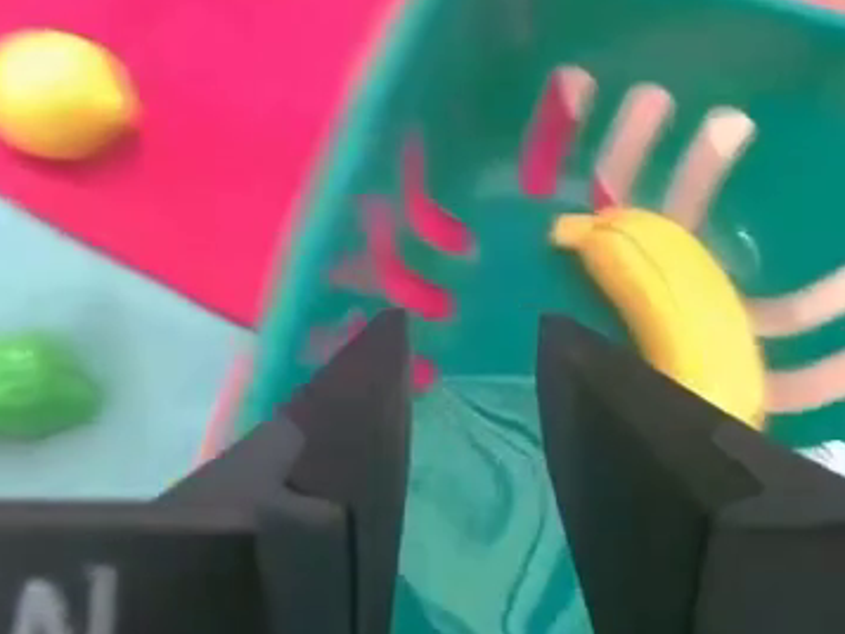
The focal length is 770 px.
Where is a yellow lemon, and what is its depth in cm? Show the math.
Pixel: (55, 98)
Endpoints: (0, 41), (106, 146)
Size in the image = sqrt((106 - 0)^2 + (146 - 41)^2) = 149 px
True size: about 5.0 cm
Distance = focal length * true size / size in the image = 770 * 5.0 / 149 = 25.8 cm
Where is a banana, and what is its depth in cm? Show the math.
Pixel: (654, 268)
Endpoints: (602, 211), (763, 412)
Size in the image = sqrt((763 - 602)^2 + (412 - 211)^2) = 258 px
True size: about 7.8 cm
Distance = focal length * true size / size in the image = 770 * 7.8 / 258 = 23.3 cm
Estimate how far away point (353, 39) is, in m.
0.308
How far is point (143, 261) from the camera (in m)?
0.258
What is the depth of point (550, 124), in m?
0.267
